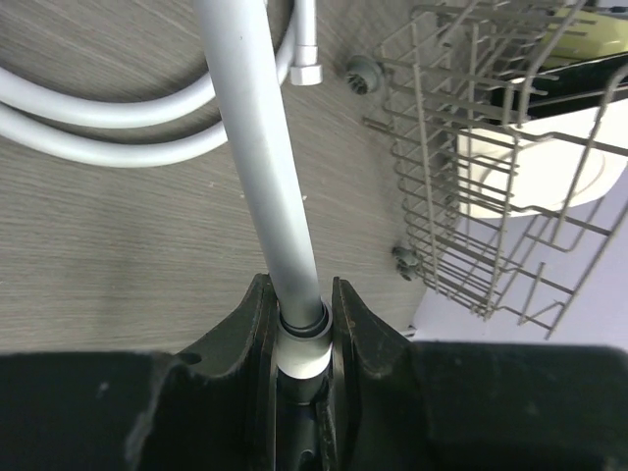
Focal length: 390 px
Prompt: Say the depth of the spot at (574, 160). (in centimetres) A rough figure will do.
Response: Approximately 50 cm.

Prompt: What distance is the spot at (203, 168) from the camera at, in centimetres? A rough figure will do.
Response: Approximately 29 cm.

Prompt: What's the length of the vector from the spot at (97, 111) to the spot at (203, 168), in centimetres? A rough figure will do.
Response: Approximately 9 cm.

